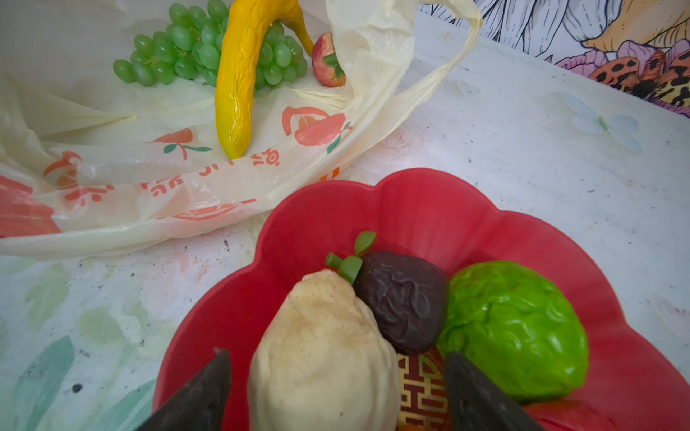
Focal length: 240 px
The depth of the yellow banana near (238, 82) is 0.20 m.
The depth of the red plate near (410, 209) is 0.18 m.
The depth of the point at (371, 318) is 0.11 m.
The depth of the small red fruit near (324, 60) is 0.25 m.
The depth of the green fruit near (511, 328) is 0.11 m.
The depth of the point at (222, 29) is 0.24 m.
